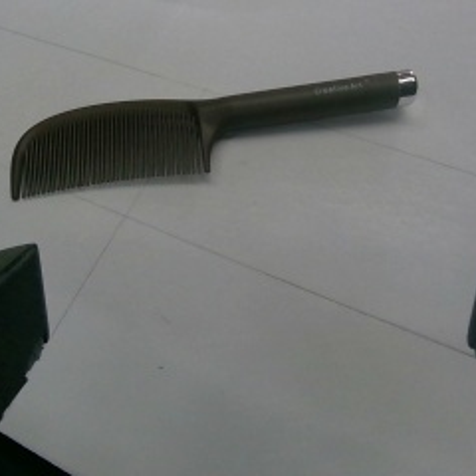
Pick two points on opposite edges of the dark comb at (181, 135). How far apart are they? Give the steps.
True span ≈ 20.7 cm
Endpoints: (13, 158), (391, 107)
Apparent span = √((391 - 13)² + (158 - 107)²) = 381 px
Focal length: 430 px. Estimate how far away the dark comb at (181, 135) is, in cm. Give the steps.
Depth = focal length × true span / apparent span = 430 × 20.7 / 381 = 23.4 cm
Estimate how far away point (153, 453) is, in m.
0.17
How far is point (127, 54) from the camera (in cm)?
27.1
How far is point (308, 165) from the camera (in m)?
0.23
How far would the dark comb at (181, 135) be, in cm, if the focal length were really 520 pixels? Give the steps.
Depth = focal length × true span / apparent span = 520 × 20.7 / 381 = 28.3 cm
